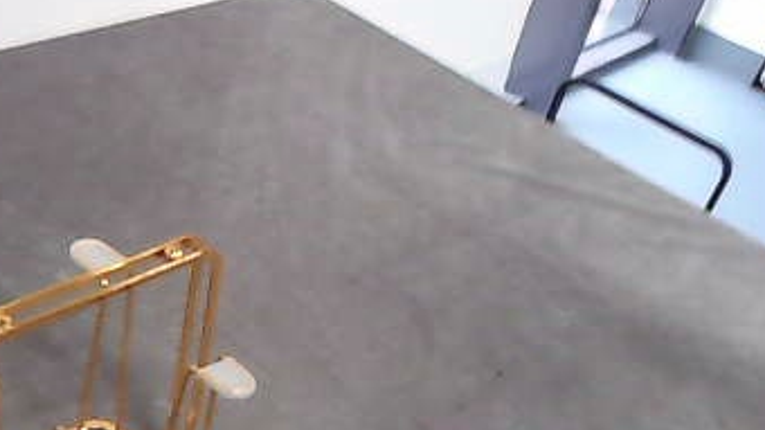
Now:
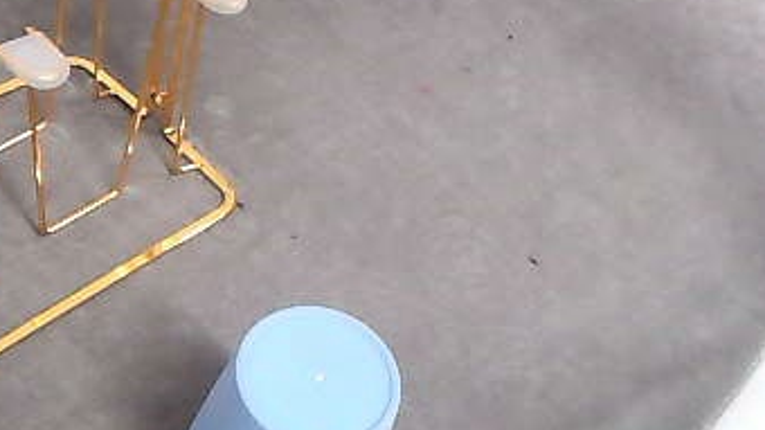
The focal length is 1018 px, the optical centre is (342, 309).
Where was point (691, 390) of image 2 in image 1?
out of view
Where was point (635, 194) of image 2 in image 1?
out of view
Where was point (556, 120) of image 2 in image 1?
out of view
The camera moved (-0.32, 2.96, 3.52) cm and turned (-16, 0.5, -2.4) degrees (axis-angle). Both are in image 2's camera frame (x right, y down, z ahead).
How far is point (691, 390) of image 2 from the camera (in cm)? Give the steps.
Same point in image 1: out of view, so can't triangulate
Depth by eye: about 54.8 cm
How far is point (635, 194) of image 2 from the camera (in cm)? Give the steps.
Same point in image 1: out of view, so can't triangulate
Depth by eye: about 62.8 cm
